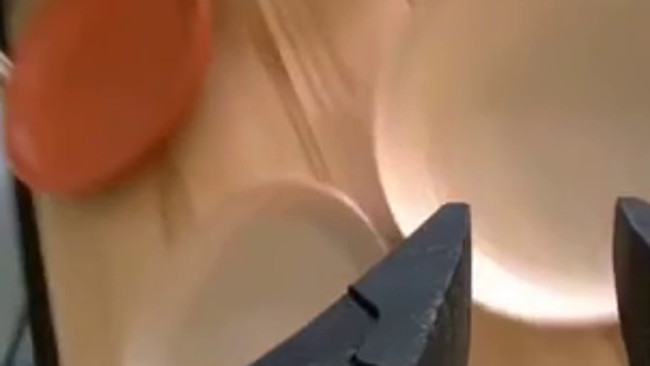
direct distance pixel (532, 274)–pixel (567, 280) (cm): 1.6
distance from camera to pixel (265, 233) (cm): 41.7
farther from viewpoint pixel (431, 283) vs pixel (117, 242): pixel (117, 242)
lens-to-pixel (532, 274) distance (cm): 30.1
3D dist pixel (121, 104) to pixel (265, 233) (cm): 17.1
